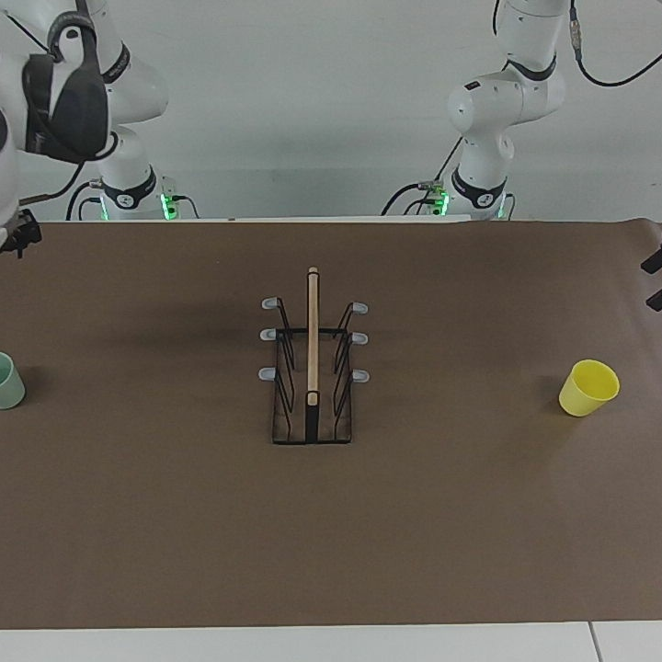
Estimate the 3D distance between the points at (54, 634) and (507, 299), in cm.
95.4
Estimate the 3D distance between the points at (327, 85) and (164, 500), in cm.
129.2
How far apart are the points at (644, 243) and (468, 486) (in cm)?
72.1
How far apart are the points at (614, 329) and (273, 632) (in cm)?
82.5
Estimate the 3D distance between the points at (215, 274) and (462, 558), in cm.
69.3
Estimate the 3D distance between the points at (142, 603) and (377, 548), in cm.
34.6
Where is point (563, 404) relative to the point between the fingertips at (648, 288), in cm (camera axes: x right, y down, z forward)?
-4.2, 18.8, 17.7
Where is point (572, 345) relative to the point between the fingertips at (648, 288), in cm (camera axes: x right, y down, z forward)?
1.4, 8.8, 26.2
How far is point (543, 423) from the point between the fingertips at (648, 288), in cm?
28.5
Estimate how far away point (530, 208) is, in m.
2.102
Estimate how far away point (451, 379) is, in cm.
101.9
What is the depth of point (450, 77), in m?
1.653
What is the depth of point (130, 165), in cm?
122.2
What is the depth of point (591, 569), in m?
0.831
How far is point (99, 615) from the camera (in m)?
0.788
